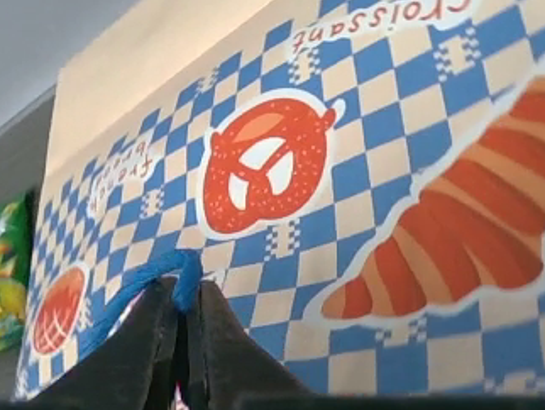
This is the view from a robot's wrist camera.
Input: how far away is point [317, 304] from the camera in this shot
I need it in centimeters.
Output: 20.3
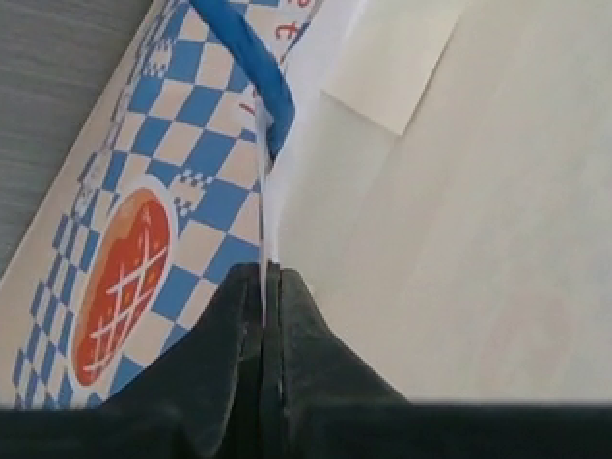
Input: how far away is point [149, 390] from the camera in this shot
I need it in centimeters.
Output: 8.6
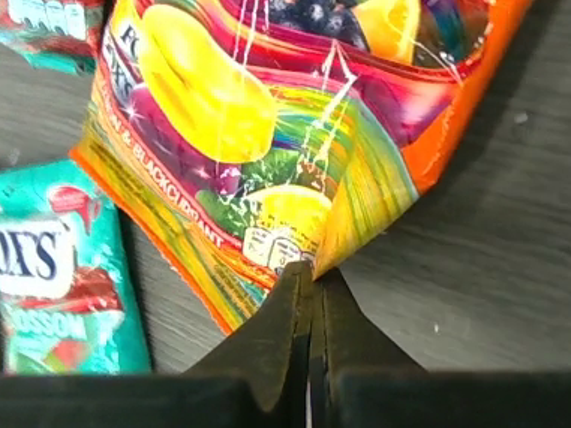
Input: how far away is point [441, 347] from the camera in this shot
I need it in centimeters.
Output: 15.0
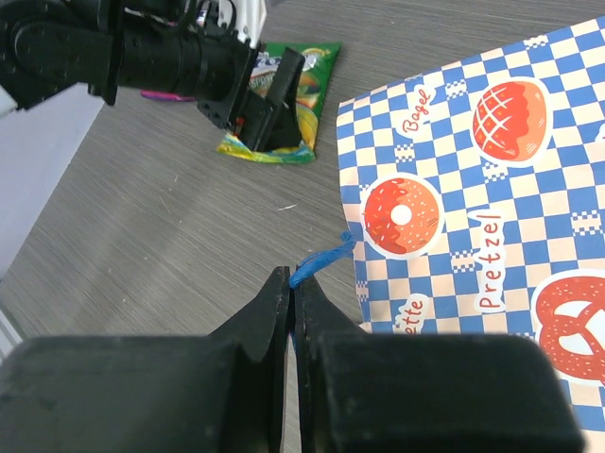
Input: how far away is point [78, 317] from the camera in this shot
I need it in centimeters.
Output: 54.3
